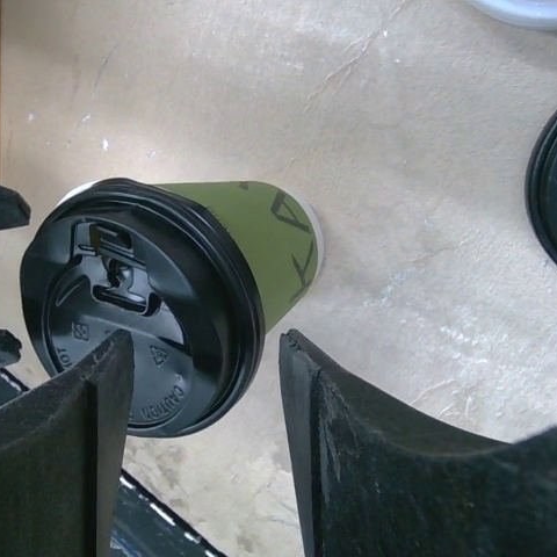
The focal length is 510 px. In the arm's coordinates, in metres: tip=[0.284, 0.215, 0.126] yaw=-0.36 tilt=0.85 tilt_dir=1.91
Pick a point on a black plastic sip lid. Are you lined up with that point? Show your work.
Black plastic sip lid: at (135, 266)
Where the gripper would land if it went straight down: (205, 338)
Offset right in the image ~ -0.020 m
Offset up in the image ~ 0.020 m
Image right, in the arm's axes = (cos(yaw), sin(yaw)) = (cos(-0.36), sin(-0.36)) = (0.936, -0.352)
Image up, in the arm's axes = (-sin(yaw), cos(yaw)) = (0.352, 0.936)
Move = offset right * image right + offset up * image up = -0.020 * (0.936, -0.352) + 0.020 * (0.352, 0.936) = (-0.012, 0.026) m
Target = tip + move = (0.284, 0.215) + (-0.012, 0.026) = (0.272, 0.241) m
Length of the move = sqrt((-0.012)**2 + 0.026**2) = 0.029 m
Lined up (within 0.02 m)? 0.029 >= 0.02, so no
